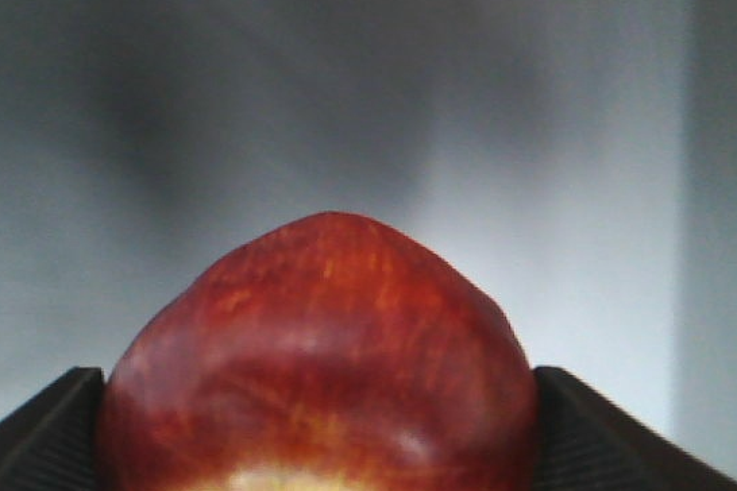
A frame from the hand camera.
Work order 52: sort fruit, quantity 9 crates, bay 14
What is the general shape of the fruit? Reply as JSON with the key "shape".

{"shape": "roundish"}

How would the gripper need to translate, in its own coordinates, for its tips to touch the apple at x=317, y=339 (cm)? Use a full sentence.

The three-part move needed to put the fingertips on the apple at x=317, y=339 is 0.1 cm to the left, 2.5 cm up and 1.6 cm back.

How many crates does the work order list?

The work order lists 9 crates.

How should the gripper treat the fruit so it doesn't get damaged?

Hold it with a gentle, even grip and set it down softly so it doesn't bruise.

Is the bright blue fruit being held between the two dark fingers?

The fruit between the dark fingers is red with a yellowish patch, not blue.

